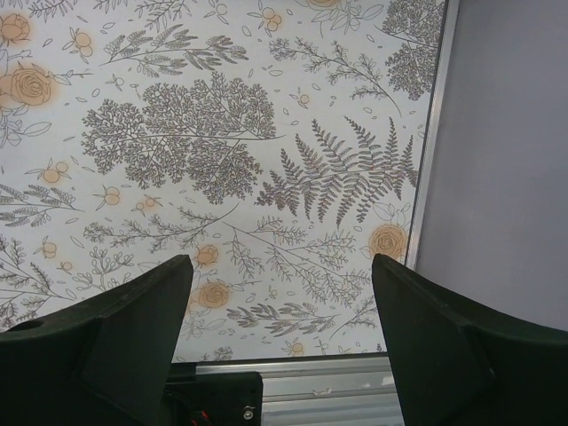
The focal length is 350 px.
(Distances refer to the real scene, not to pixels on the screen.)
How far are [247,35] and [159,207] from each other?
15.8cm

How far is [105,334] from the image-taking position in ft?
0.26

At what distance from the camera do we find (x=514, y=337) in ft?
0.20

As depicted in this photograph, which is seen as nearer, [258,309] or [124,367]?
[124,367]

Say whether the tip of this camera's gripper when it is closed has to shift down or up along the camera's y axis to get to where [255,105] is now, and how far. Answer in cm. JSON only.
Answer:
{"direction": "up", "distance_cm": 11.2}

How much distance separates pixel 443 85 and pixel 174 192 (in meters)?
0.26

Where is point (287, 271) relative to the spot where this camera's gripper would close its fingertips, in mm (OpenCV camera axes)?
(4, 32, 182)

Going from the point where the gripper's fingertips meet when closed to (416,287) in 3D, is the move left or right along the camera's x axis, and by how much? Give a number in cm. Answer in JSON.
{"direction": "right", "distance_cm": 4.0}

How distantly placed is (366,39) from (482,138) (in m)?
0.14

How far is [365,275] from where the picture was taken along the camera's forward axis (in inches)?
13.73

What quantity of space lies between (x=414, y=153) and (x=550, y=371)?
0.991 ft

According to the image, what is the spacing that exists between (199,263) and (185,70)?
0.16 m

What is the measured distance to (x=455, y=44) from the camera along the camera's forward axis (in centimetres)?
33.9

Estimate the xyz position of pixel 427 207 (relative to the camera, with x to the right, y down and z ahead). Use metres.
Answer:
(0.146, -0.010, 0.354)

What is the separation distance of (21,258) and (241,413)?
0.25m

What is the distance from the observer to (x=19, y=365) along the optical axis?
53 mm

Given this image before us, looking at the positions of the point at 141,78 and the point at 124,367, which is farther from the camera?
the point at 141,78

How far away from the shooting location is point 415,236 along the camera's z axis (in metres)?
0.35

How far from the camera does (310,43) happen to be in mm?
288

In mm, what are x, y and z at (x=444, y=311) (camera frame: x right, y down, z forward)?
(39, 23, 84)

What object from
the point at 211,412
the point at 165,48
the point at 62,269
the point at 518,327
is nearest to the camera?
the point at 518,327

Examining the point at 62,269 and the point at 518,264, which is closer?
the point at 518,264

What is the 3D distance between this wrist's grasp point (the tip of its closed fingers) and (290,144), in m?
0.18

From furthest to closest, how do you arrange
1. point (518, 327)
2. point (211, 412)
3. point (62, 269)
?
point (211, 412) > point (62, 269) > point (518, 327)

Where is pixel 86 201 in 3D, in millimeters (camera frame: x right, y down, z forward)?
(-162, -13, 284)

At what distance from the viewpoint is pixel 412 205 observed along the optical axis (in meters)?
0.34

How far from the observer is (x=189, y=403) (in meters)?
0.33
